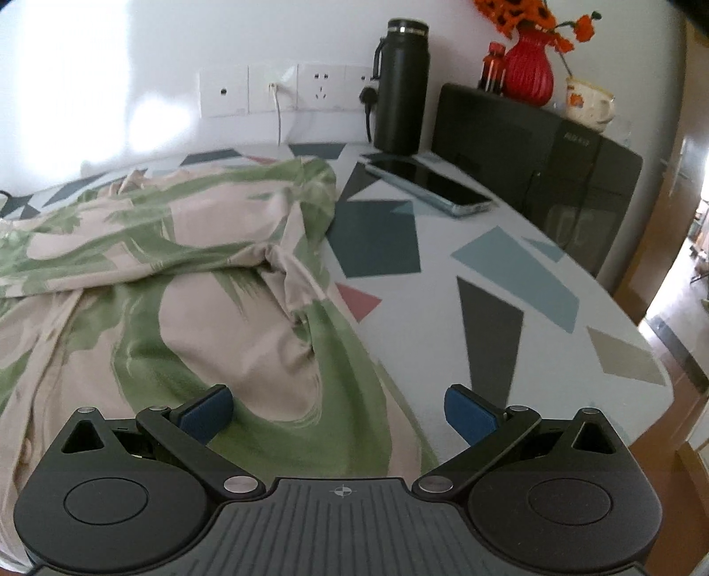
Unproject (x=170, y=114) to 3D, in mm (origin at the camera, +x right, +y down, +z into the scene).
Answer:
(-304, -343, 466)

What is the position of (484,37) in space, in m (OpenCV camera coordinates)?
(0.301, -0.559, 0.469)

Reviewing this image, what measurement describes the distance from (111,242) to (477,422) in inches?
11.70

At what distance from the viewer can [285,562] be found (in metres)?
0.037

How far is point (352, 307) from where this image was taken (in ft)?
0.736

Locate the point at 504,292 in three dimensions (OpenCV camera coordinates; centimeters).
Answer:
(13.5, -1.0, 24.8)

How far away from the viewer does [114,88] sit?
39.4 centimetres

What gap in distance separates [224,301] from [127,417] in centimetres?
9.4

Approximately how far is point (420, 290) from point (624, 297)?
5.319 feet

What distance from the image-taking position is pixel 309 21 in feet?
1.376

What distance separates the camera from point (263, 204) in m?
0.267

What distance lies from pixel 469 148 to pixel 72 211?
0.612 m

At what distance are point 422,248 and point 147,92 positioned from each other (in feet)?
1.797

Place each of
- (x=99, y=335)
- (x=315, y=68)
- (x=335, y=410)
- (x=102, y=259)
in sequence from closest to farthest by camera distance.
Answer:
(x=335, y=410) < (x=99, y=335) < (x=102, y=259) < (x=315, y=68)

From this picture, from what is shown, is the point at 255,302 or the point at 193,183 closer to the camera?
the point at 255,302

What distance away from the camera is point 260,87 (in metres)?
0.482

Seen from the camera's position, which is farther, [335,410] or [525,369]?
[525,369]

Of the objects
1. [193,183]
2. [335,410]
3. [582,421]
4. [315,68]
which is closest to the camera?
[582,421]

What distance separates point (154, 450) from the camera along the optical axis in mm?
70

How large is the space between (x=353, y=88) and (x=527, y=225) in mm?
403

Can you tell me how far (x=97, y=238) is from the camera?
238 millimetres

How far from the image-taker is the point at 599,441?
61 millimetres

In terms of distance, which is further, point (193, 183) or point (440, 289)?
point (193, 183)
